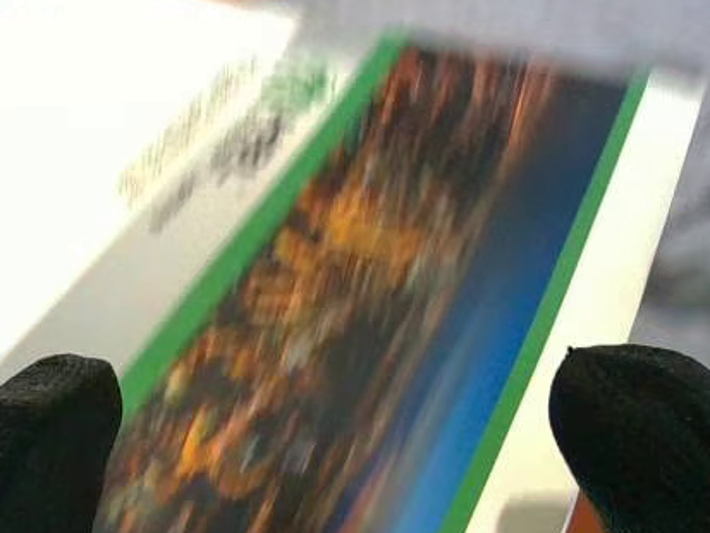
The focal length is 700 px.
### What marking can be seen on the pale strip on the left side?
Blurred, unreadable print

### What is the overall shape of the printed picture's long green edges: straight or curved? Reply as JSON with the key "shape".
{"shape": "straight"}

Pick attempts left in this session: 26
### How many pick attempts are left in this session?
There are 26 pick attempts left in this session.

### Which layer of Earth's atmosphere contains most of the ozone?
The stratosphere

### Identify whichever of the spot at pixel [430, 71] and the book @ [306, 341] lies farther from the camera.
The spot at pixel [430, 71].

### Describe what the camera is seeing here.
The view is blurry and shows a printed item with a colourful picture of orange, brown and blue areas. Pale areas lie on either side of the picture, with some unreadable print on the left. Two dark gripper tips show at the lower left and lower right.

